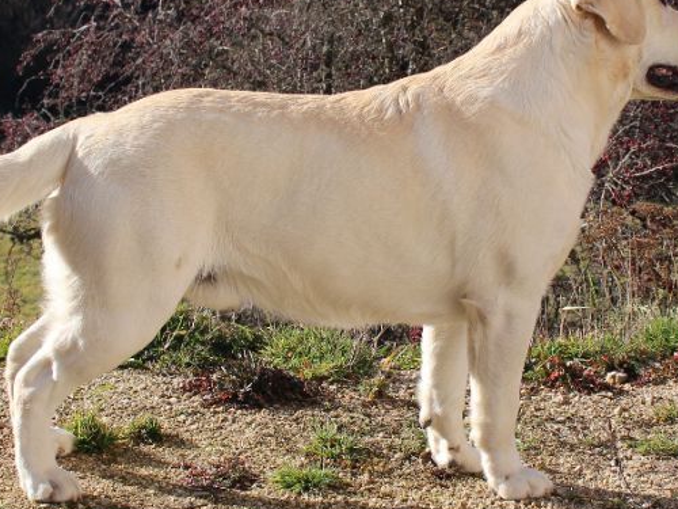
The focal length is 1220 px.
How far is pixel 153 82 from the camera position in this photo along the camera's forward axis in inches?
387

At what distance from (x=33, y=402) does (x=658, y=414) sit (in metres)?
2.83

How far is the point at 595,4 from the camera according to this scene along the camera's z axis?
15.0ft

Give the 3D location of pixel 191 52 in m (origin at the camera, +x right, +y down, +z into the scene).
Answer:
(-1.19, -1.63, 9.81)

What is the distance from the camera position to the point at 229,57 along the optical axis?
31.8ft

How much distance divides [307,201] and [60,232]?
2.88ft

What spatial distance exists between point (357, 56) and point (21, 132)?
287cm

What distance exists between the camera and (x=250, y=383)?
578 cm

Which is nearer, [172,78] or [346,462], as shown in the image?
[346,462]

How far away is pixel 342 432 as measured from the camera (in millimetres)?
5448

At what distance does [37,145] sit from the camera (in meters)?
4.35

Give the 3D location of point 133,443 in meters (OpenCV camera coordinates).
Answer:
(-0.88, 0.81, 5.29)

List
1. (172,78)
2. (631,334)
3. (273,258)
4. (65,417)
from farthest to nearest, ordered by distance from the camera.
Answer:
1. (172,78)
2. (631,334)
3. (65,417)
4. (273,258)

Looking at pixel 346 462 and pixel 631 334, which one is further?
pixel 631 334

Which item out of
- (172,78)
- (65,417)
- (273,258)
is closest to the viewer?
(273,258)

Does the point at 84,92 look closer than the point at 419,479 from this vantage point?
No

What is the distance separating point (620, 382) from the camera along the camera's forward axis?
607 centimetres

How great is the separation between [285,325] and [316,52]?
2.87 meters

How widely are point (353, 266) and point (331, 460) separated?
1.04m

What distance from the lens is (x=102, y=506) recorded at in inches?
180

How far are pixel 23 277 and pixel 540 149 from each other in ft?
44.7

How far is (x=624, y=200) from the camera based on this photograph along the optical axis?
8.53 meters

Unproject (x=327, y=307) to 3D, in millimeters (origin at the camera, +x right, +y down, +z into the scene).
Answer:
(-43, 197, 4593)
